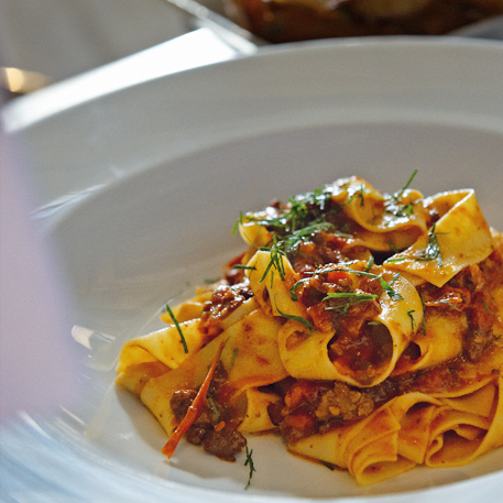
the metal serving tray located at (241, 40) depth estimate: 68 centimetres
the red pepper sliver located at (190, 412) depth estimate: 47 centimetres
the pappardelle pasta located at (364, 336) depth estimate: 48 centimetres
